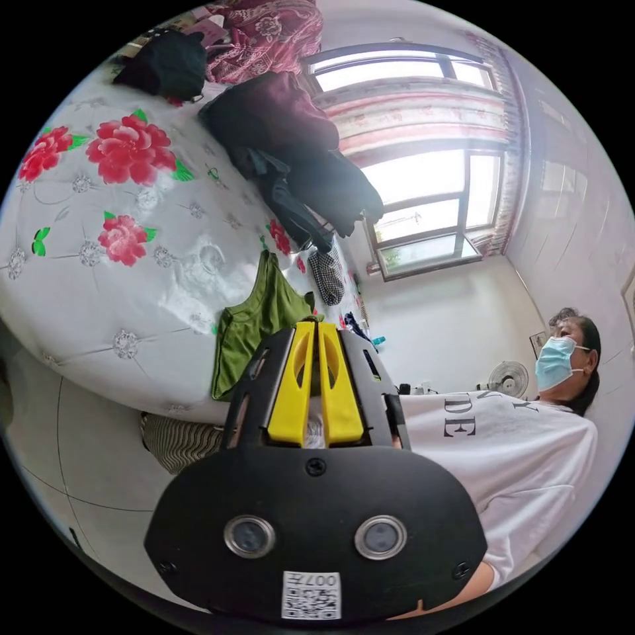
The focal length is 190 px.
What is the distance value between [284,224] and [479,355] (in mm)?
2477

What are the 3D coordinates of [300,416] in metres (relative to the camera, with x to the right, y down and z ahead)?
(-0.007, 0.036, 0.067)

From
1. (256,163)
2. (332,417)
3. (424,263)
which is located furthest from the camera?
(424,263)

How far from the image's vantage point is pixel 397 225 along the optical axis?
90.67 inches

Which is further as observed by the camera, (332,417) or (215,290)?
(215,290)

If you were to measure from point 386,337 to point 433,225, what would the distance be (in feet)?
5.969

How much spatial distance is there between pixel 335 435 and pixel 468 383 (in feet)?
8.124

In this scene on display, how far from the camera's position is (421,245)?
7.957 feet

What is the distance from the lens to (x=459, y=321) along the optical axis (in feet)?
6.582

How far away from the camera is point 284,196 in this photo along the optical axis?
521 mm

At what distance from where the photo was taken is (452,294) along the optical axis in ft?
7.111

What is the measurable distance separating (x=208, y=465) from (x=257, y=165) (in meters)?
0.678

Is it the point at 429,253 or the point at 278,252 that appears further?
the point at 429,253

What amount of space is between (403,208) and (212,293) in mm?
2629

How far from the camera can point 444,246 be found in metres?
2.360

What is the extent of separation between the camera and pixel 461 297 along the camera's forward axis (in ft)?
6.859

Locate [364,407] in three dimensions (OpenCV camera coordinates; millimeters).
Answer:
(18, 34, 71)

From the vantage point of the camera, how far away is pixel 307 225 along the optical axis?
663mm

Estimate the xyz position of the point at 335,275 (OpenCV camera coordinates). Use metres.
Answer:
(0.077, -0.235, 0.883)

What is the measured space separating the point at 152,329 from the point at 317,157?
606 millimetres

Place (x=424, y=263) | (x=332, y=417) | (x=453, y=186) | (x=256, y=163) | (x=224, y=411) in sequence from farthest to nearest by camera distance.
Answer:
1. (x=424, y=263)
2. (x=453, y=186)
3. (x=256, y=163)
4. (x=224, y=411)
5. (x=332, y=417)

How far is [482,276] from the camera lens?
202.9 centimetres

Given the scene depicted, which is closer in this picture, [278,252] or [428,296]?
[278,252]
